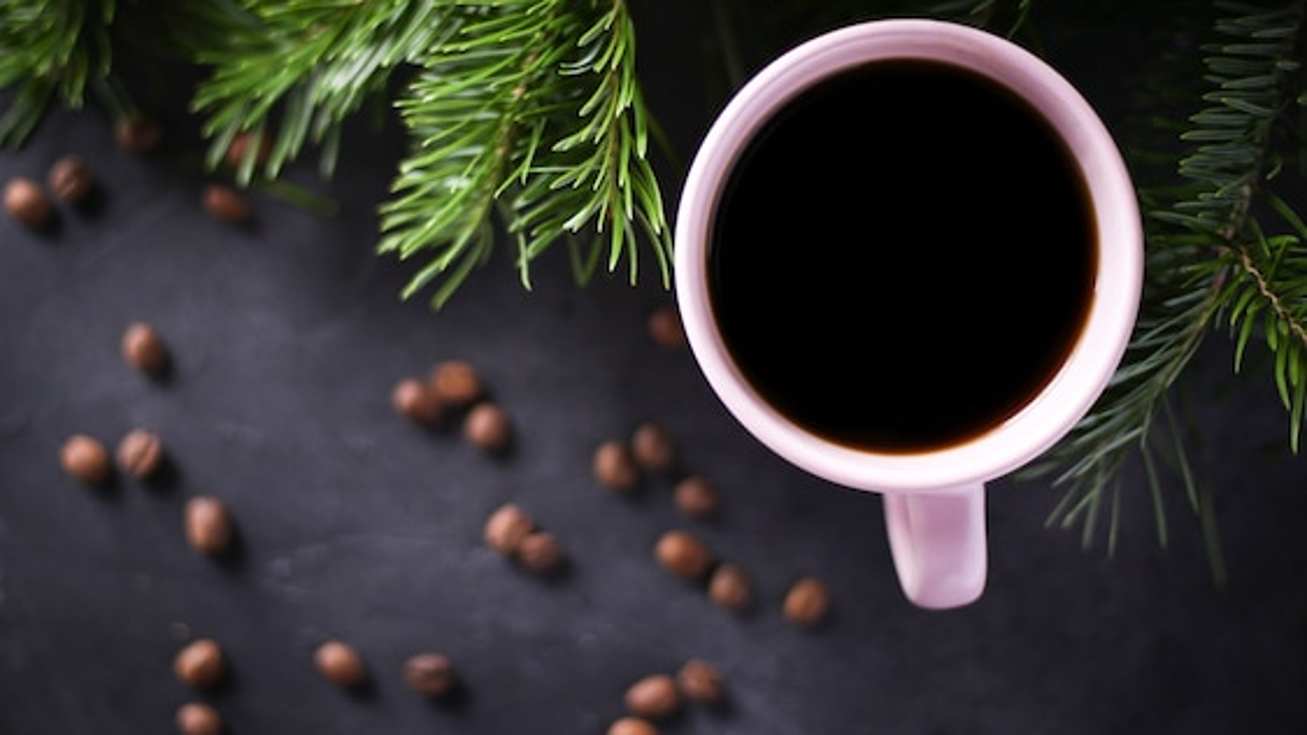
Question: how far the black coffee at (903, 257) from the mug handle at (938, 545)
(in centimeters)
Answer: 5.6

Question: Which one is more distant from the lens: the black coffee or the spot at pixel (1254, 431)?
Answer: spot at pixel (1254, 431)

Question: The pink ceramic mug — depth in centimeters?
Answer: 41.0

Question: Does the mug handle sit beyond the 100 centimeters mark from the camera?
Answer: no

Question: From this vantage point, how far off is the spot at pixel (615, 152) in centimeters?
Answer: 40.6

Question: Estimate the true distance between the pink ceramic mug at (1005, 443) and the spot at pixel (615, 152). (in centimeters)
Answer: 9.0

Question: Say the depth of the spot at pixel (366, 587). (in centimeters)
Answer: 53.9

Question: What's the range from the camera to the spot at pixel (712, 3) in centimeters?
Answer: 52.3

